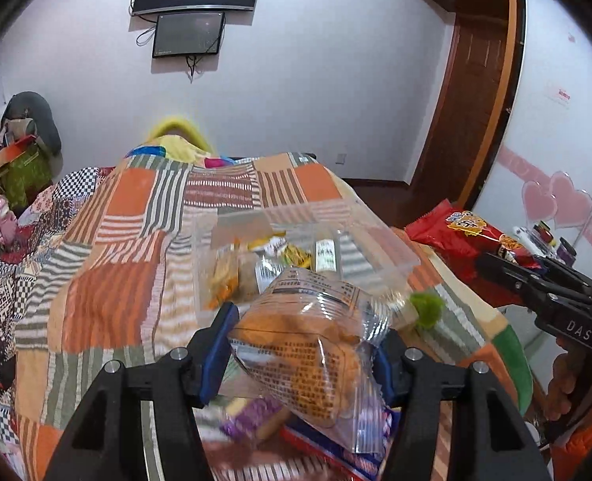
Looking at this photo, what's the depth of the purple packet? No need to be exact. 16 centimeters
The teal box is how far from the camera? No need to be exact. I can't find the teal box in this picture.
Report the depth value at the patchwork bedspread located at (140,234). No need to be exact. 46 centimeters
